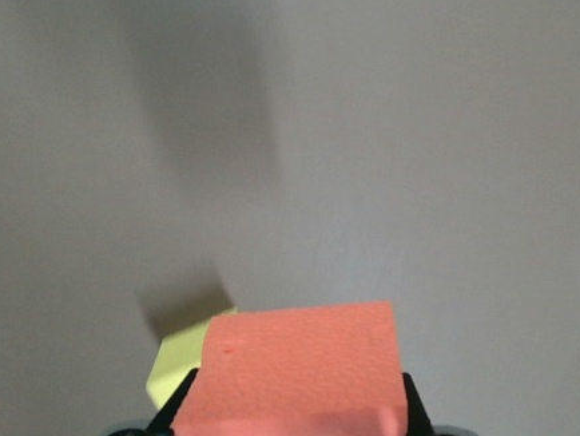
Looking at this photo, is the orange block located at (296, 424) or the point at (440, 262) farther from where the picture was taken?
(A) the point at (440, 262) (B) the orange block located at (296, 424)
A
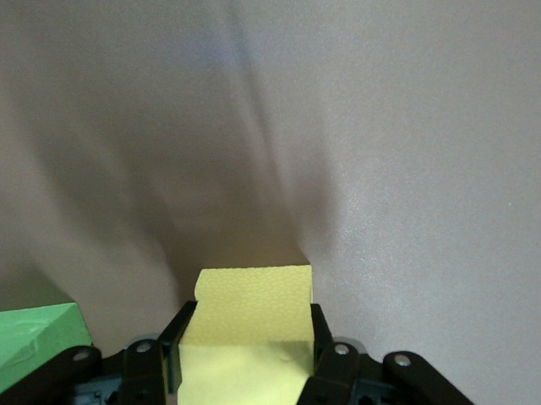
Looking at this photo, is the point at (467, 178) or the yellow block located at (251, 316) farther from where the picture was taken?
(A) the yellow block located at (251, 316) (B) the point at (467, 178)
B
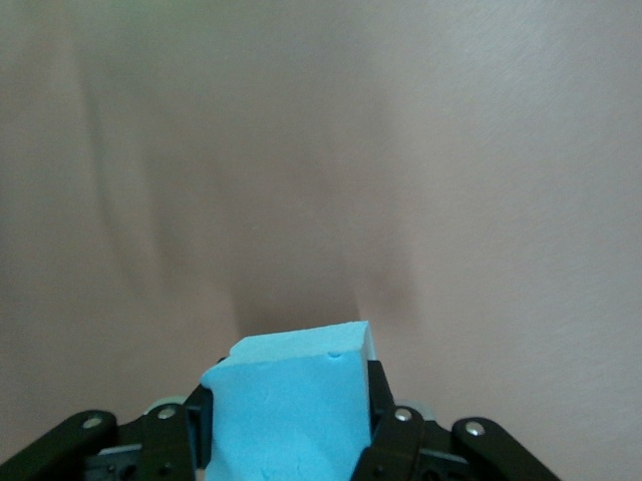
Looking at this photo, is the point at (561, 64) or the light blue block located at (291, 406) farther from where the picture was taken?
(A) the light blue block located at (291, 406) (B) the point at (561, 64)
B
